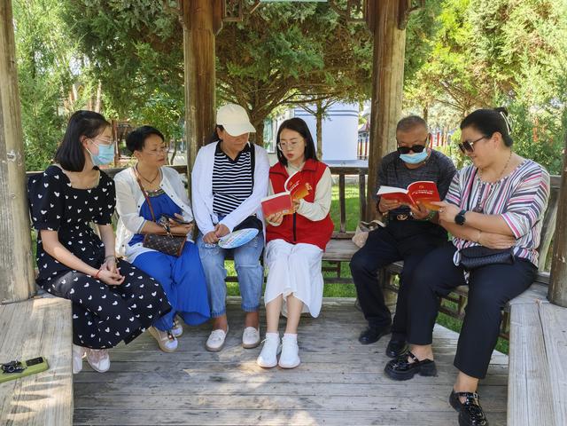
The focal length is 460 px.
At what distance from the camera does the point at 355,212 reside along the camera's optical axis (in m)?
10.4

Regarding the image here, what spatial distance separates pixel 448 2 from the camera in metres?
13.4

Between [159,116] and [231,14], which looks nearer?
[231,14]

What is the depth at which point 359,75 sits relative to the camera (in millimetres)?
9383

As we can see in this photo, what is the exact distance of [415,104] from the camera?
22.1 m

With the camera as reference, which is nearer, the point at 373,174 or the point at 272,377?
the point at 272,377

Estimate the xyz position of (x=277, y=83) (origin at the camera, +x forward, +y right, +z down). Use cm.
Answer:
(964, -12, -267)

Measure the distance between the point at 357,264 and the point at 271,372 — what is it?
108 cm

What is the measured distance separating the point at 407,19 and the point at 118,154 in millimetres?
14574

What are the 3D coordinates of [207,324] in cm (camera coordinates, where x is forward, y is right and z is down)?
(399, -65, 96)

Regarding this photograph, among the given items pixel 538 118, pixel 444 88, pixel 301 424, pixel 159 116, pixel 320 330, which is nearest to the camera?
pixel 301 424

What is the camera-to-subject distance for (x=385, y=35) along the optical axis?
13.6 feet

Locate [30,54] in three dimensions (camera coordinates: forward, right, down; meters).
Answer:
(10.79, -5.87, -3.67)

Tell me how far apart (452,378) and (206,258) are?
1.94m

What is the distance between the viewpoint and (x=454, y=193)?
3.22 metres

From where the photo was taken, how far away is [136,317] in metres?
2.95

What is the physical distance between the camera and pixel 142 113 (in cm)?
1120

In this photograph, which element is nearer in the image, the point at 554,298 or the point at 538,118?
the point at 554,298

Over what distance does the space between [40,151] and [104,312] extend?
9.49 meters

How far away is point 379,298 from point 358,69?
6.52 m

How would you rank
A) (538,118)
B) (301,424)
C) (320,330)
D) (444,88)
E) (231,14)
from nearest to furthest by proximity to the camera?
(301,424) < (320,330) < (231,14) < (538,118) < (444,88)

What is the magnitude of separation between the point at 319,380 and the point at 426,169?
1.78 meters

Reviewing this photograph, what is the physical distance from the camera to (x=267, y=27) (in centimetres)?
784
